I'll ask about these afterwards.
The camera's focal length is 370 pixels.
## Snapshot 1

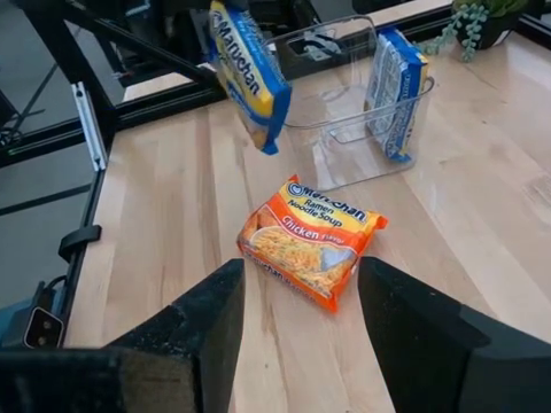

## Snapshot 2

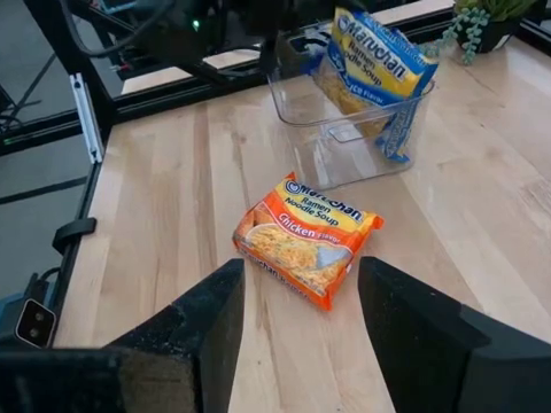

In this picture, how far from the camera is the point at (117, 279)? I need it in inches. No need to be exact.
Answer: 17
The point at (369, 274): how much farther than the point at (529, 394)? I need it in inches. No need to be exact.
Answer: 2
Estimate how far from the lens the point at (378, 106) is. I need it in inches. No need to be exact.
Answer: 16
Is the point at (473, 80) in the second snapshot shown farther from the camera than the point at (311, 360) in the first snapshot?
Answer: Yes
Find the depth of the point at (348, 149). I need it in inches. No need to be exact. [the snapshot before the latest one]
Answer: 16
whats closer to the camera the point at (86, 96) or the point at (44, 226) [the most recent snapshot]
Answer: point at (86, 96)
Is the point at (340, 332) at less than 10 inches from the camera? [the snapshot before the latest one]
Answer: No
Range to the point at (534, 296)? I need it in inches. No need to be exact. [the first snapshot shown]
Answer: 13
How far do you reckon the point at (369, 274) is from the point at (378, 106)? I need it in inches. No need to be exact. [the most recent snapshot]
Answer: 14
